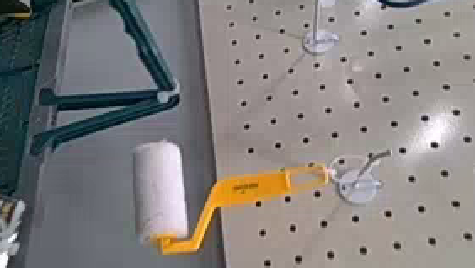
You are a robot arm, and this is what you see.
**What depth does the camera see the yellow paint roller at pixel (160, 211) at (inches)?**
That's 11.1 inches.

